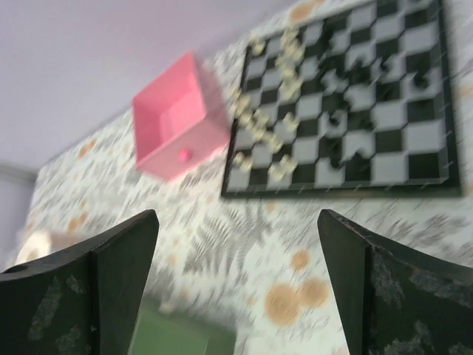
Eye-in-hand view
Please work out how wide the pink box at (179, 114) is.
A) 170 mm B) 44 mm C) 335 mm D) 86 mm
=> A)
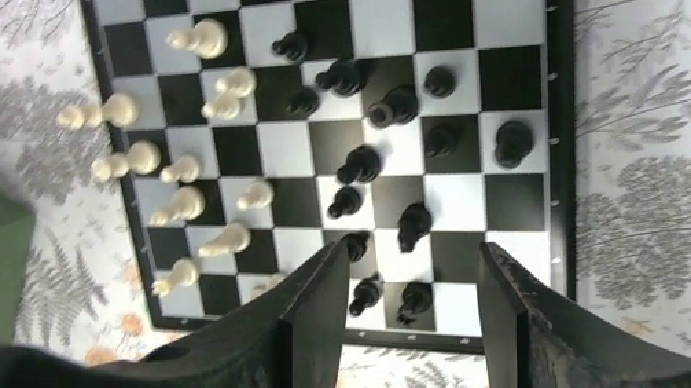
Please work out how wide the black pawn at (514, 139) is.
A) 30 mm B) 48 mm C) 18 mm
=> C)
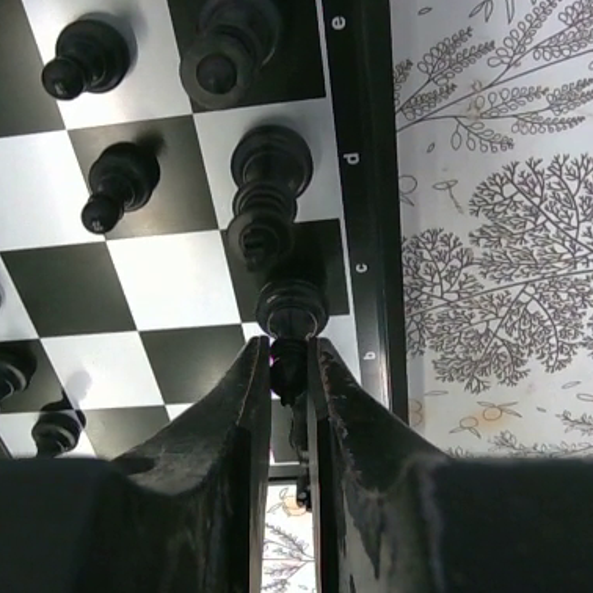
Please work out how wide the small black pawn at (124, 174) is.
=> 15 mm.
